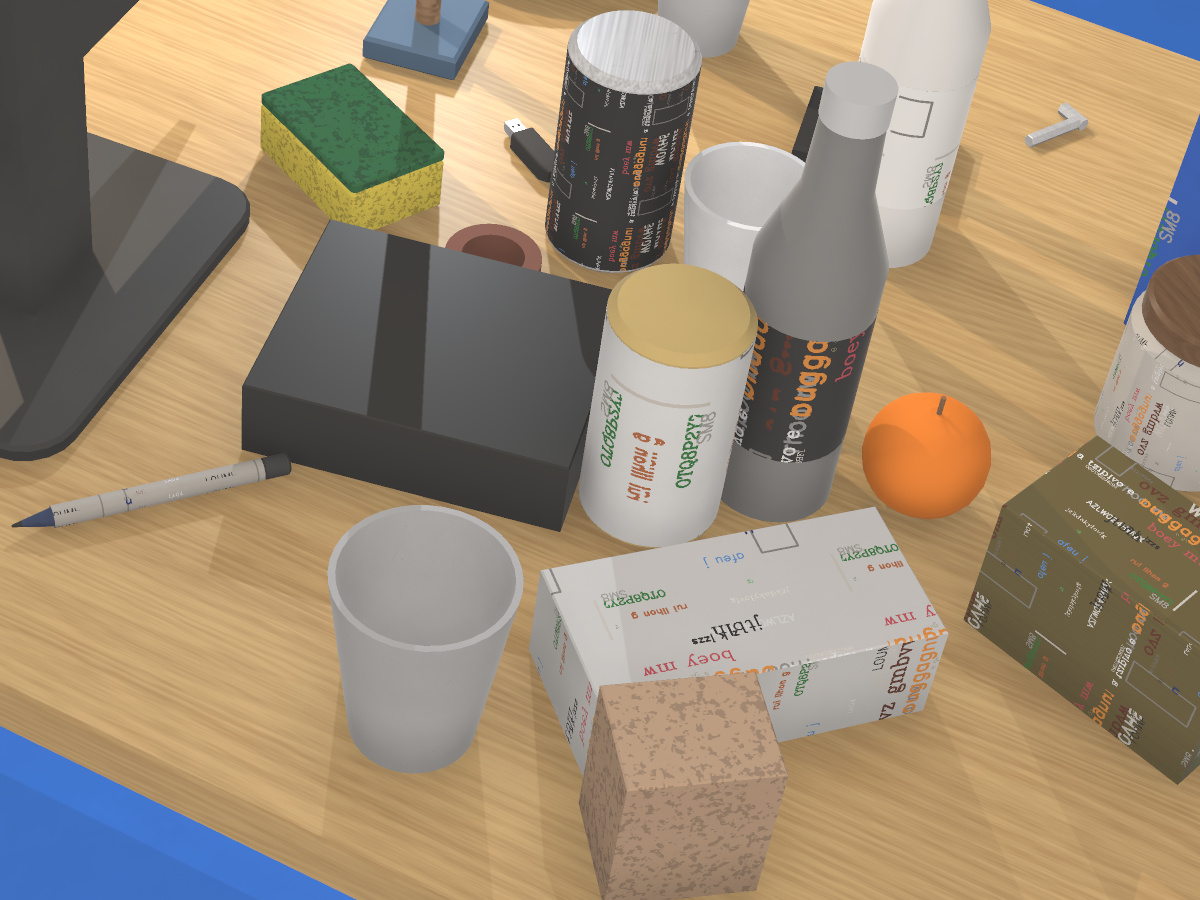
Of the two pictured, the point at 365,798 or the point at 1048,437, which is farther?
the point at 1048,437

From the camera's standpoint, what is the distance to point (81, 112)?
1.11m

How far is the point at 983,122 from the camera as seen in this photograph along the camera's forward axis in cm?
135.4

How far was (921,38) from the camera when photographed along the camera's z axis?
115.3 cm

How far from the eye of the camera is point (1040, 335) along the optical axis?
1.23 m

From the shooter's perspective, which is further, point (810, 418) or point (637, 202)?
point (637, 202)

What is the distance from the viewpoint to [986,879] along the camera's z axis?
38.64 inches

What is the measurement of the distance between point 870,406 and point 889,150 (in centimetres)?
13.2

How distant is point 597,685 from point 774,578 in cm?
10.0

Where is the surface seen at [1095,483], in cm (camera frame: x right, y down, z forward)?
(21.7, 1.5, 104.3)

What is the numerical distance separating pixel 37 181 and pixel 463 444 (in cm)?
23.3

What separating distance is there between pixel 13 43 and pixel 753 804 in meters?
0.46

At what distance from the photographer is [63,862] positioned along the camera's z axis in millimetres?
1973

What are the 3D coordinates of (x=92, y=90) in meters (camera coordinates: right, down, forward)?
(-0.273, -0.194, 1.281)

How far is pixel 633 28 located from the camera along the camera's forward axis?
1168mm

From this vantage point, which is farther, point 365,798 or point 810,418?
point 810,418

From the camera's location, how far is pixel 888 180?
3.976 feet
